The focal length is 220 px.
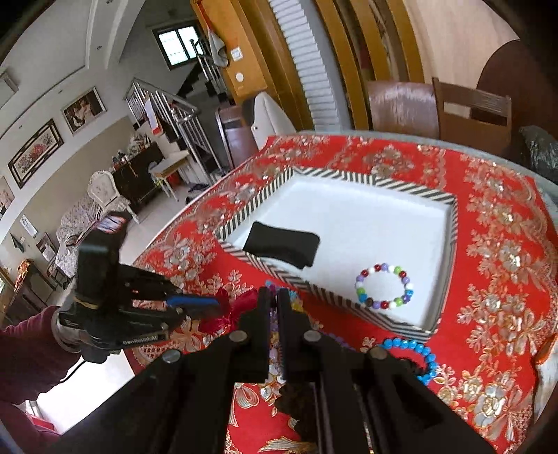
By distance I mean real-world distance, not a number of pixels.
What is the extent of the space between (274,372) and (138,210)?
3576 millimetres

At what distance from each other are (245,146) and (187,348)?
3.780 feet

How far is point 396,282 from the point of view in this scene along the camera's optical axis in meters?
0.219

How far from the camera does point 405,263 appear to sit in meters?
0.232

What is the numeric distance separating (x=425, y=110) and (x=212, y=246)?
99.7 centimetres

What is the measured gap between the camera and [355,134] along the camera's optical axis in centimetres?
56.0

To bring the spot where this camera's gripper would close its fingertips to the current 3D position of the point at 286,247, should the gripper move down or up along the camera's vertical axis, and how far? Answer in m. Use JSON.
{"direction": "up", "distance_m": 0.025}

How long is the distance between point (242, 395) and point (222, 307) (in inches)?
4.15

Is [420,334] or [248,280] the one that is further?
[248,280]

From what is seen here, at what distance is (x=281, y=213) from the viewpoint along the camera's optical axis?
0.392 meters

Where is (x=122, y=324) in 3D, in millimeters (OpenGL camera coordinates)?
(-133, -77, -148)

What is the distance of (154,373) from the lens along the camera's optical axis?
2.17 inches

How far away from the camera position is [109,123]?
2791 millimetres

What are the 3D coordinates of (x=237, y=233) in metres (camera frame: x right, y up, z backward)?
(-0.056, 0.010, -0.372)

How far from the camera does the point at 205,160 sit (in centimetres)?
239.1

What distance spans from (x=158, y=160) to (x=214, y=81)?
172.1 cm

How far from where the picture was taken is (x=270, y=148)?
0.682m

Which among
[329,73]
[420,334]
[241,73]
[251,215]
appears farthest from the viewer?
[241,73]

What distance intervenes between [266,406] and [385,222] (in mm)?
291

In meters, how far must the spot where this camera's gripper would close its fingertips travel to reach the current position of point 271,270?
0.146

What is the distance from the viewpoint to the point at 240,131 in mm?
1128

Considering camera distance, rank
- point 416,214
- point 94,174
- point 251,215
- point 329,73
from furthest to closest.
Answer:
1. point 94,174
2. point 329,73
3. point 251,215
4. point 416,214

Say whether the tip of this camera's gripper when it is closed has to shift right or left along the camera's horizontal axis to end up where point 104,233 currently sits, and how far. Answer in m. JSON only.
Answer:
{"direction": "left", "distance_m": 0.129}

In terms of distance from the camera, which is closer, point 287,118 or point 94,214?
point 287,118

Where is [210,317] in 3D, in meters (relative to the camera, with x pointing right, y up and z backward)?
(-0.063, -0.085, -0.215)

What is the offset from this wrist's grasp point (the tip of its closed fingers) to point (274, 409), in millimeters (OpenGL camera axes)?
(4, -137, -37)

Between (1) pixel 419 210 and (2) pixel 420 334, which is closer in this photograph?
(2) pixel 420 334
